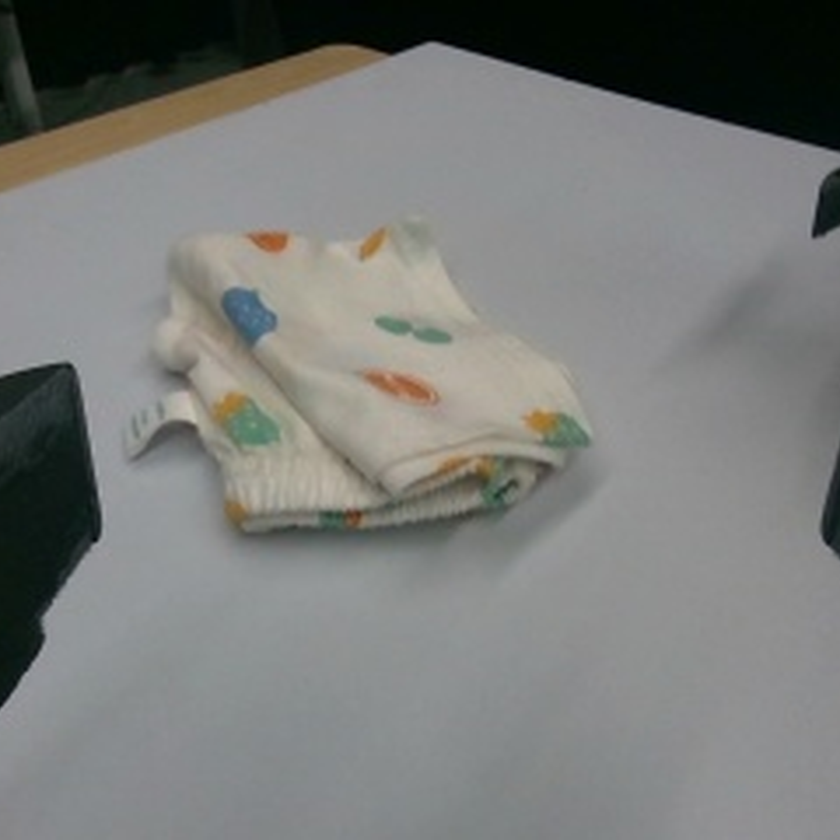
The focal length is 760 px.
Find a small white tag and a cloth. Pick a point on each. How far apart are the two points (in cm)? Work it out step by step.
Small white tag: at (173, 411), depth ≈ 26.0 cm
Cloth: at (383, 414), depth ≈ 23.8 cm
Difference in the image plane ≈ 7.3 cm
Depth difference = 26.0 - 23.8 = 2.2 cm
Straight-line distance = √(difference in the image plane² + depth difference²) = √(7.3² + 2.2²) = 7.6 cm
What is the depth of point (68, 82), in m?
2.23
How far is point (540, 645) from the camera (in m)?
0.22
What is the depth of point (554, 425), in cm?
25.0
